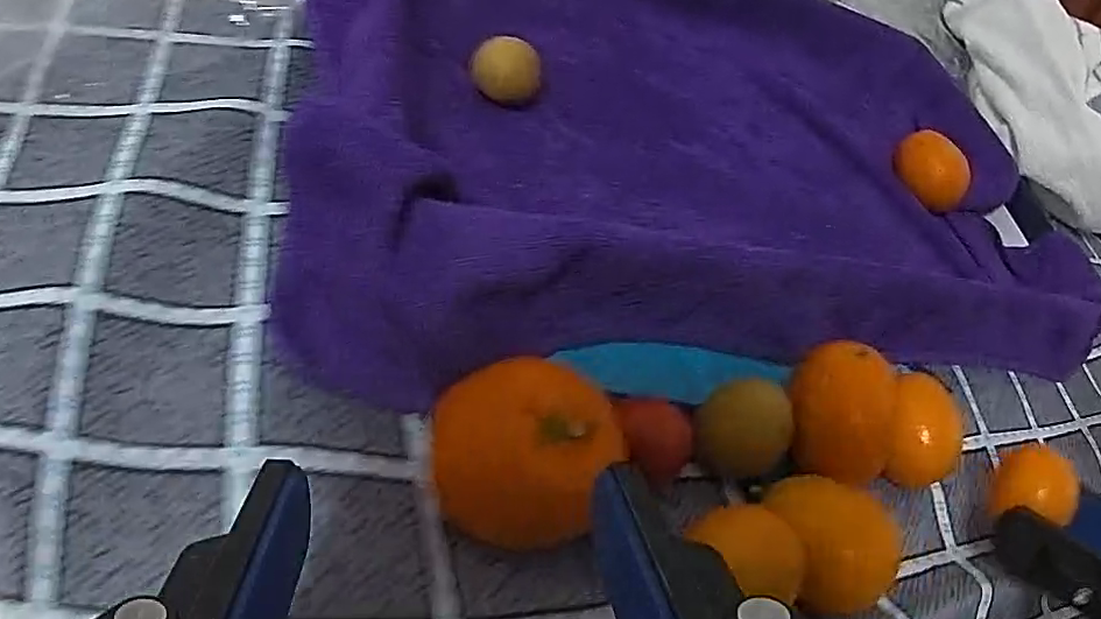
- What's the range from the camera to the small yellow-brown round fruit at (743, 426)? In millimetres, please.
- around 167mm
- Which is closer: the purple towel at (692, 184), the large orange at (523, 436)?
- the large orange
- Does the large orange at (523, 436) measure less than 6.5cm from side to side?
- yes
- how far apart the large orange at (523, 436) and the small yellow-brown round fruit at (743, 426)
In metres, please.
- around 0.067m
